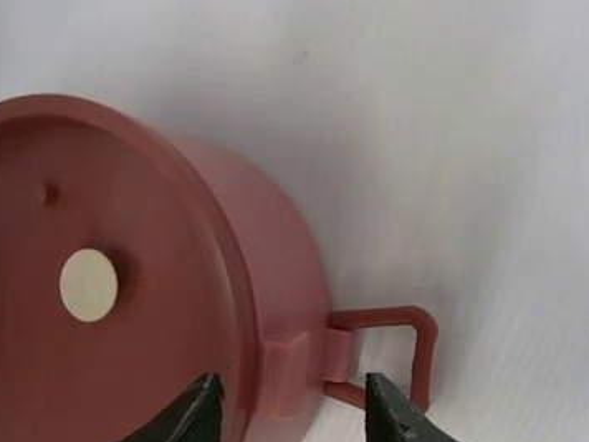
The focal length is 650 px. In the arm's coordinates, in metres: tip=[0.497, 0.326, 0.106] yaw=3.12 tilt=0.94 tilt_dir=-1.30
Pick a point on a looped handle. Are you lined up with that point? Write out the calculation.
Looped handle: pixel (396, 315)
Spot straight below the gripper: (378, 357)
Gap right in the image: about 0.008 m
Gap up in the image: about 0.015 m
Image right, in the arm's axes = (cos(yaw), sin(yaw)) = (cos(3.12), sin(3.12)) = (-1.000, 0.022)
Image up, in the arm's axes = (-sin(yaw), cos(yaw)) = (-0.022, -1.000)
Move = gap right * image right + gap up * image up = 0.008 * (-1.000, 0.022) + 0.015 * (-0.022, -1.000) = (-0.008, -0.015) m
Target = tip + move = (0.497, 0.326) + (-0.008, -0.015) = (0.489, 0.311) m
Length of the move = sqrt((-0.008)^2 + (-0.015)^2) = 0.017 m
Lined up (within 0.02 m)? 0.017 < 0.02, so yes
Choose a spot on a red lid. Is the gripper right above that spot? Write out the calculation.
Red lid: pixel (17, 389)
Spot straight below the gripper: (378, 357)
Gap right in the image: about -0.104 m
Gap up in the image: about -0.010 m
Image right, in the arm's axes = (cos(yaw), sin(yaw)) = (cos(3.12), sin(3.12)) = (-1.000, 0.022)
Image up, in the arm's axes = (-sin(yaw), cos(yaw)) = (-0.022, -1.000)
Move = gap right * image right + gap up * image up = -0.104 * (-1.000, 0.022) + (-0.010) * (-0.022, -1.000) = (0.104, 0.008) m
Target = tip + move = (0.497, 0.326) + (0.104, 0.008) = (0.601, 0.334) m
Length of the move = sqrt(0.104^2 + 0.008^2) = 0.104 m
Lined up (within 0.02 m)? 0.104 >= 0.02, so no
